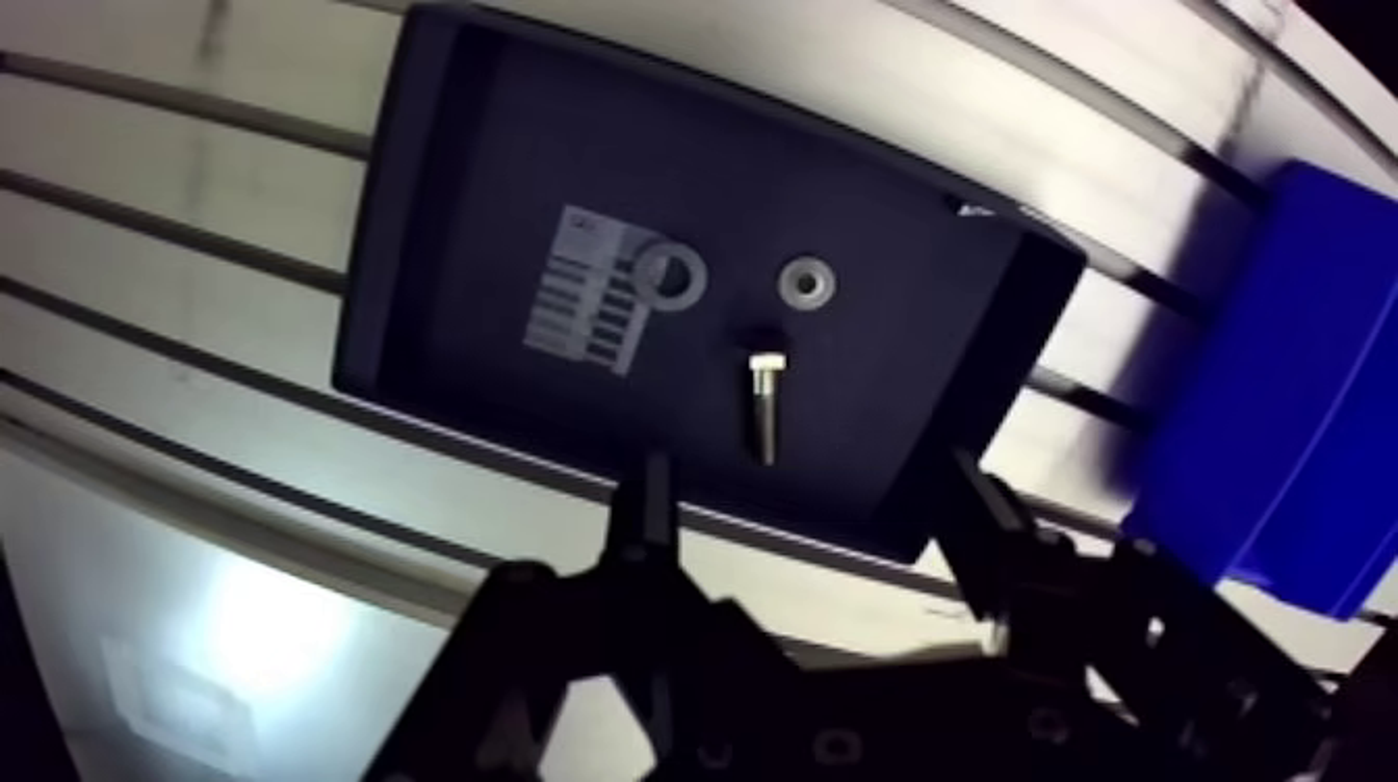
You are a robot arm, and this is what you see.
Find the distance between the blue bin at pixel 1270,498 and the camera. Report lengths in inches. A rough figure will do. around 8 inches
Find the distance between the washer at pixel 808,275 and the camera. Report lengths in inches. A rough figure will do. around 10 inches
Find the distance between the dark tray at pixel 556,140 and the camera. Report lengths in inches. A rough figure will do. around 9 inches
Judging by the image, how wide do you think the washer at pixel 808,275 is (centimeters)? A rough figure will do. around 2 centimeters
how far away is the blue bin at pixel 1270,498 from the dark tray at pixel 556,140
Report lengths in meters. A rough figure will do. around 0.26 meters
